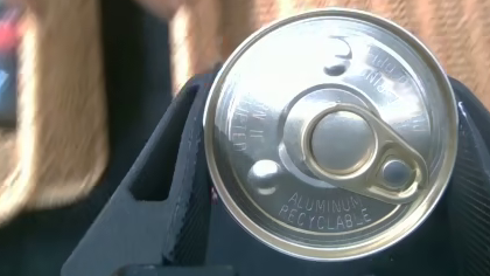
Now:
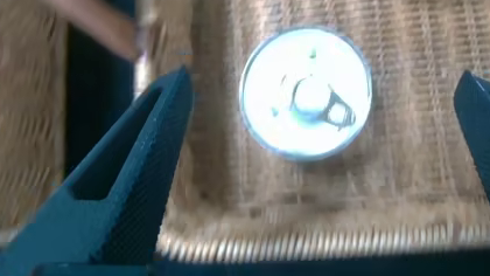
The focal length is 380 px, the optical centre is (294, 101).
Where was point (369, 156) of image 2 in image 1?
hidden
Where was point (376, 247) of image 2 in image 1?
hidden
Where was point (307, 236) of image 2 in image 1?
hidden
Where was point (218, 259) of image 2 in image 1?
hidden
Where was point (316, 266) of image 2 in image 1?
hidden
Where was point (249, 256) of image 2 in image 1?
hidden
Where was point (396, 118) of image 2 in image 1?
hidden
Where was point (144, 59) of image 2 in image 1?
[179, 13]
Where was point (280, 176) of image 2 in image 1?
hidden
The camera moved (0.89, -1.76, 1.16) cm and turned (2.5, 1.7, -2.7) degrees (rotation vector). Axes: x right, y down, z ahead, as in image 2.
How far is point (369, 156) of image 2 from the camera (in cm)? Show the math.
Match in image 1: hidden, so can't triangulate
Depth ~ 22.4 cm
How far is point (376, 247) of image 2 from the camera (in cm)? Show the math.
Match in image 1: hidden, so can't triangulate
Depth ~ 15.7 cm
